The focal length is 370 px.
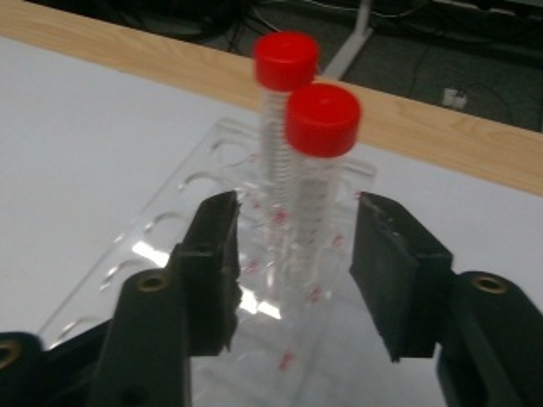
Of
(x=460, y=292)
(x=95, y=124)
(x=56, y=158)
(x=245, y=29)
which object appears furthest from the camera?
(x=245, y=29)

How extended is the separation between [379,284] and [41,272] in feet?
0.65

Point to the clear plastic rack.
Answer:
(182, 211)

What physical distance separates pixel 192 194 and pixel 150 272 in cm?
8.2

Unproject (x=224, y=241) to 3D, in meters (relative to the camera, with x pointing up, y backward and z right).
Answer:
(-0.008, -0.079, -0.010)

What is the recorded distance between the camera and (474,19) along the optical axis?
164.3cm

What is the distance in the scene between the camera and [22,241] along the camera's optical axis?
0.22 metres

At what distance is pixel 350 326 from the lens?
0.19 meters

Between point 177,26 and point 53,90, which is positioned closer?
point 53,90

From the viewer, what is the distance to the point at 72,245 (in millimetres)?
217

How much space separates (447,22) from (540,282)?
1.75 m

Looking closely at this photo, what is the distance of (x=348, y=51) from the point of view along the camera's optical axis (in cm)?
144.0

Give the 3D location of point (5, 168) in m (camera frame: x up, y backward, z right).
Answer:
(0.025, -0.254, -0.188)

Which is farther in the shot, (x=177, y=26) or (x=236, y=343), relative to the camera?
(x=177, y=26)

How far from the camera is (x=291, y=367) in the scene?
0.576ft

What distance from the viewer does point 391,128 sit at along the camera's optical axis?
12.37 inches

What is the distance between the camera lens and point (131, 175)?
0.25 m

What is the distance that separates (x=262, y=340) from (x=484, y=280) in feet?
0.42
